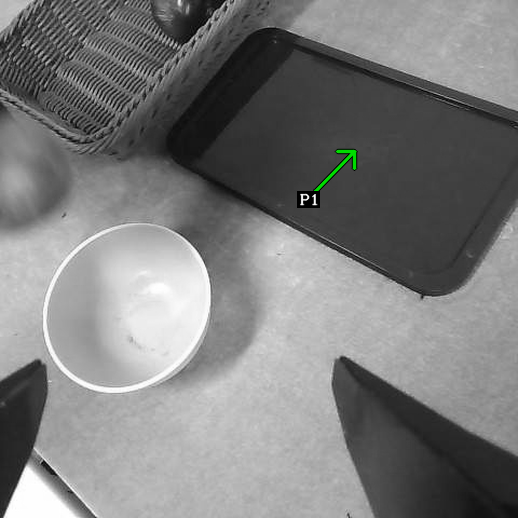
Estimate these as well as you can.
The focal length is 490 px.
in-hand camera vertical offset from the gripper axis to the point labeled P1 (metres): up by 0.010
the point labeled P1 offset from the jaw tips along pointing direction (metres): 0.292
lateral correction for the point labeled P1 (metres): right by 0.132
